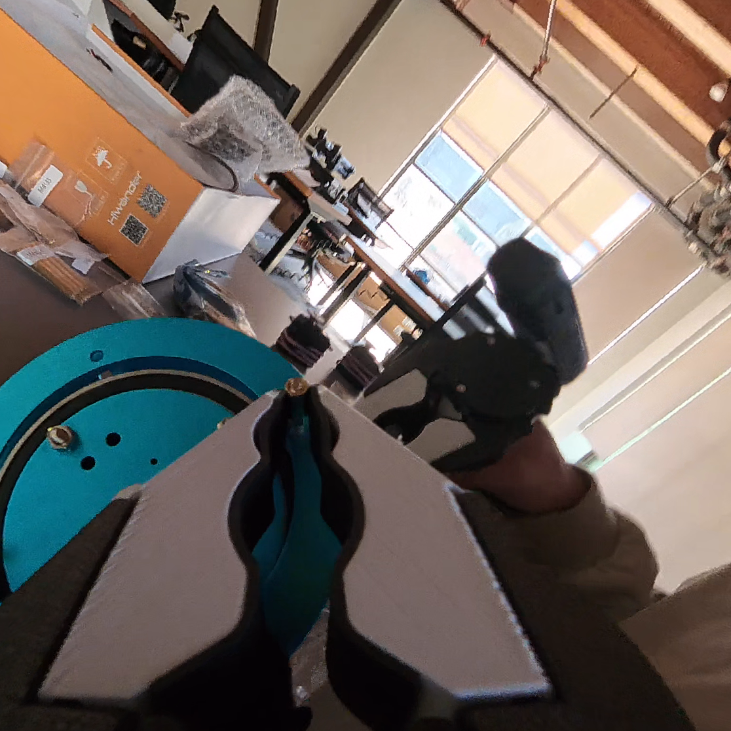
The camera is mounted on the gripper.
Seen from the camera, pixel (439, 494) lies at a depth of 10 cm.
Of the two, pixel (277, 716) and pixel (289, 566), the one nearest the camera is pixel (289, 566).
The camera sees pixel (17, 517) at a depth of 13 cm.
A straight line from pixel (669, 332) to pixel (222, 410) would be 602 cm long.
